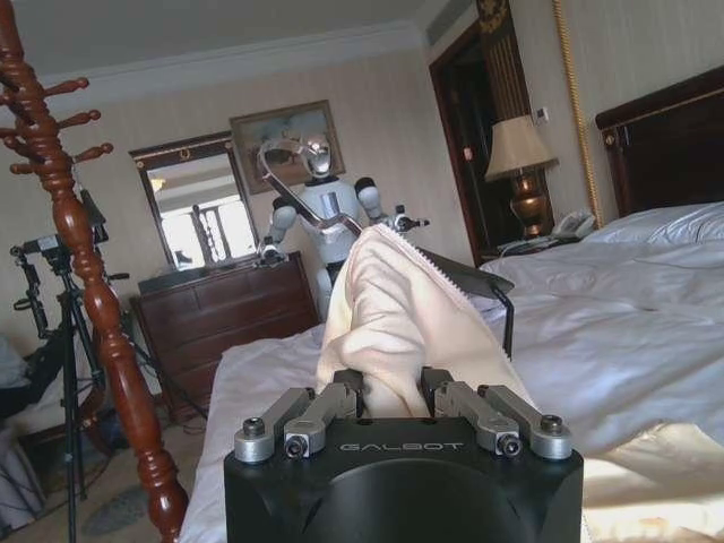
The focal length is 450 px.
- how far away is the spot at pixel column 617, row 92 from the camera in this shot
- Its depth is about 219.4 cm.
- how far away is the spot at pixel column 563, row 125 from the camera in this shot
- Its depth is about 257.9 cm.
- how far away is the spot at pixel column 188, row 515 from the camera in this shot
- Its depth is about 71.0 cm.
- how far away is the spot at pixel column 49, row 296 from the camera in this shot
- Its depth is about 316.2 cm.
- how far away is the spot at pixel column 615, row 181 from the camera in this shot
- Its depth is about 225.8 cm.
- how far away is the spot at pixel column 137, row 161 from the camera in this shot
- Its depth is about 323.9 cm.
